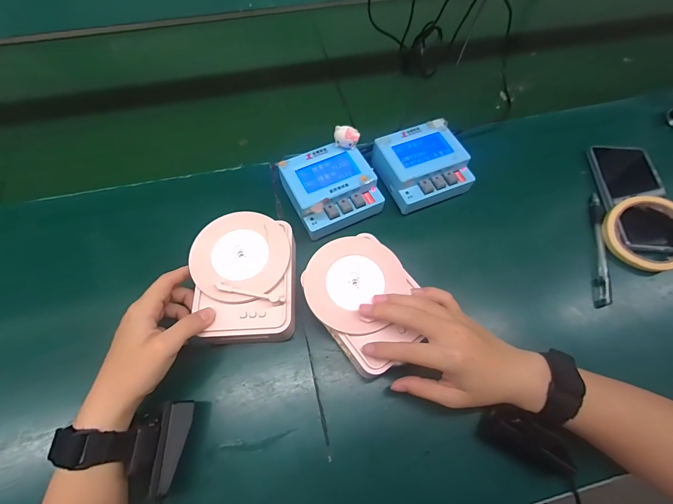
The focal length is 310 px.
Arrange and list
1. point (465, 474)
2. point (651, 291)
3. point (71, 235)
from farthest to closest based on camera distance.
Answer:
1. point (71, 235)
2. point (651, 291)
3. point (465, 474)

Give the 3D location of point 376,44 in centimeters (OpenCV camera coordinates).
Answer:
(7.2, -37.4, 56.4)

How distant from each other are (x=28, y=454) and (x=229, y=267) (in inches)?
9.75

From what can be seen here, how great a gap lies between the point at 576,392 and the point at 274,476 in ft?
0.89

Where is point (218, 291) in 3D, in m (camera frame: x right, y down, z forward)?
(-0.115, 0.038, 0.304)

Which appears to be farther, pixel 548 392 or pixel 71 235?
pixel 71 235

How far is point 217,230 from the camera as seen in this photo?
1.108ft

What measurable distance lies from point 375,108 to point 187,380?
0.51 meters

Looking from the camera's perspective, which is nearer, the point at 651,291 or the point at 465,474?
the point at 465,474

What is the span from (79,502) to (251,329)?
162 mm

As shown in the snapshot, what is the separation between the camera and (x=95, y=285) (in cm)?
46.9

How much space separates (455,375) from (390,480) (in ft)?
0.41

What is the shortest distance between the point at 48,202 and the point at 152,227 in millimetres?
127

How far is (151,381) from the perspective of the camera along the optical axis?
261 mm

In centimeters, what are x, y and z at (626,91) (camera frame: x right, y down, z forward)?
(54.7, -30.3, 59.1)

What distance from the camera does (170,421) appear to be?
0.860ft

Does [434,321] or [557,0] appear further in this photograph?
[557,0]

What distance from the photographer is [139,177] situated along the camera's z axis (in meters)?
0.56

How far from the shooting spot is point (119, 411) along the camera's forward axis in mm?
248

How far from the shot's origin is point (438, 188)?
1.285 ft

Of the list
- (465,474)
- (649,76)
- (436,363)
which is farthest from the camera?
(649,76)

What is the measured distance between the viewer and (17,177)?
1.433 ft

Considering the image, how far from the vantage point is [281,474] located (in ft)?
0.94
